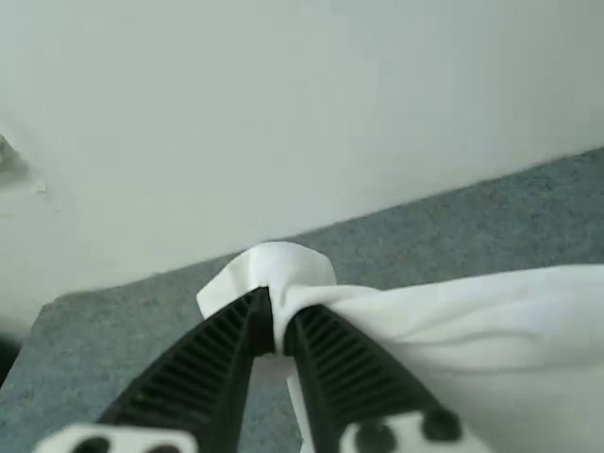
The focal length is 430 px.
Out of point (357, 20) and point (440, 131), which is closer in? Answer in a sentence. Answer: From the camera's viewpoint, the closer of point (357, 20) and point (440, 131) is point (357, 20).
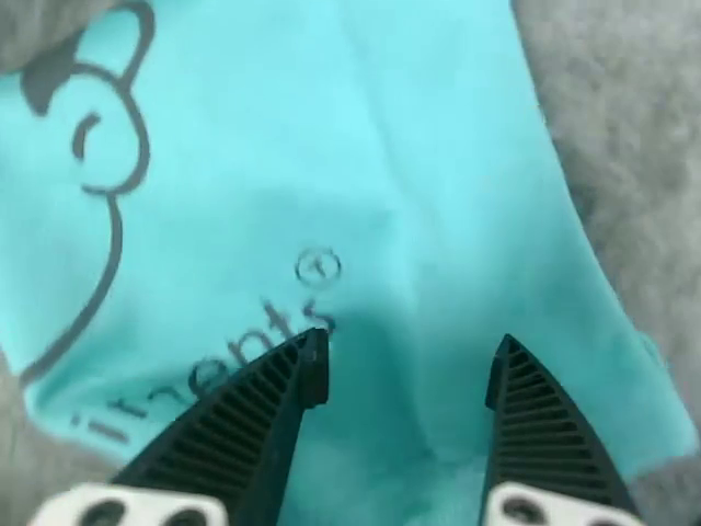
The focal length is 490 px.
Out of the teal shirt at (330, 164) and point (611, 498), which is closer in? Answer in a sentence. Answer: From the camera's viewpoint, the closer of the teal shirt at (330, 164) and point (611, 498) is point (611, 498).
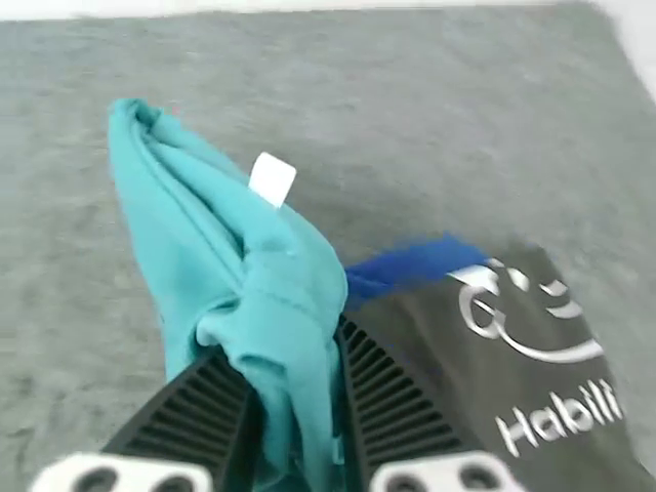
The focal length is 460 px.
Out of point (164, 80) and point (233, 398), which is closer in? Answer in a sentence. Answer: From the camera's viewpoint, the closer of point (164, 80) and point (233, 398) is point (233, 398).
